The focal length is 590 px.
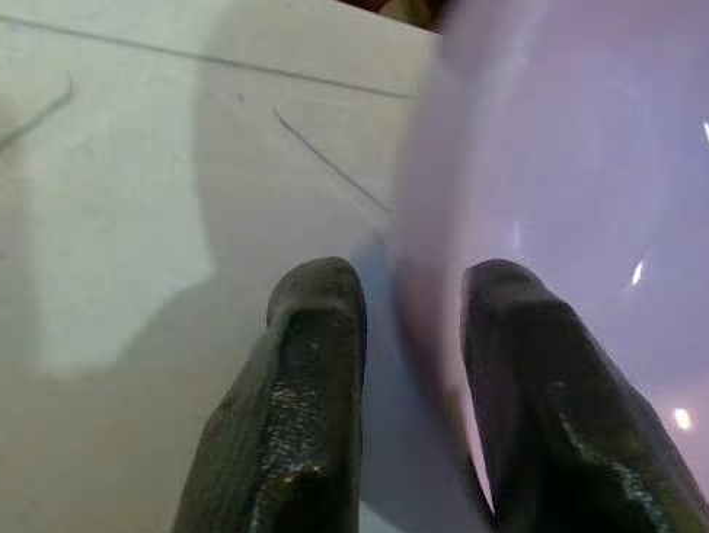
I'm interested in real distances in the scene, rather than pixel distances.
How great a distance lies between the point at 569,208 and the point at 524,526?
7.9 cm

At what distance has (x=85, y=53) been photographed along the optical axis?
0.353ft

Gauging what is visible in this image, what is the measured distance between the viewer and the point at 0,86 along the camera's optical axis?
99 mm

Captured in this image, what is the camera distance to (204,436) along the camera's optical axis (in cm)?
6.5

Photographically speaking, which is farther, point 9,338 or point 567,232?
point 567,232

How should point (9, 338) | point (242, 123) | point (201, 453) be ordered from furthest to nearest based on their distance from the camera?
1. point (242, 123)
2. point (9, 338)
3. point (201, 453)

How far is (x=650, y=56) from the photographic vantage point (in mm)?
117

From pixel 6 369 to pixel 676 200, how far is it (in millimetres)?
138

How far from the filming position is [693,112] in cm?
12.8

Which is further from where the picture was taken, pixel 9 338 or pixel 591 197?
pixel 591 197

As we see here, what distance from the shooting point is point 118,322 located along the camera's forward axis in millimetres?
97

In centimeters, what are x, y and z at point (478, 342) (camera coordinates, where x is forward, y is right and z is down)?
(7.8, 1.7, 1.0)

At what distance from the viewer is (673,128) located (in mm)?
128

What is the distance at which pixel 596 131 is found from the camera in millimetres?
120

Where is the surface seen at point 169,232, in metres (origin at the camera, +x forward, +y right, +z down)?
(0.106, -0.032, -0.006)

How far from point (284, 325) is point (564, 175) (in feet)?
0.249

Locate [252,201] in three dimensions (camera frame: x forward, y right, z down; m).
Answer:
(0.115, -0.019, -0.013)

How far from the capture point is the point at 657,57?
4.63 inches

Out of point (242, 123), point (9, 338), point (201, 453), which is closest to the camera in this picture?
point (201, 453)

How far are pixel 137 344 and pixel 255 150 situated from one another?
0.044 m

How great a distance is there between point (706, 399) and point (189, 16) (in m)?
0.148

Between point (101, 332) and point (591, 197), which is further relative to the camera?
point (591, 197)
